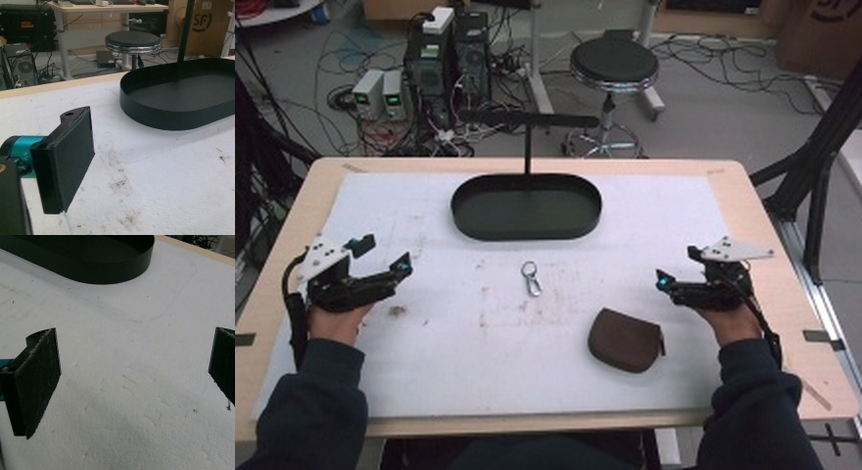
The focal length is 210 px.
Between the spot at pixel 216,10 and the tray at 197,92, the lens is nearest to the tray at 197,92.
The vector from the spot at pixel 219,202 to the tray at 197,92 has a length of 8.9 in.
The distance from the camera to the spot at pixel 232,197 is 7.0 in.
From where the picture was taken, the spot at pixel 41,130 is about 11.0 in away.
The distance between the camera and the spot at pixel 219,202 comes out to 6.9 in.
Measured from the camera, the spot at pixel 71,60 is 84.7 in away.
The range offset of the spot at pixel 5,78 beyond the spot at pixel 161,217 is 44.6 in.
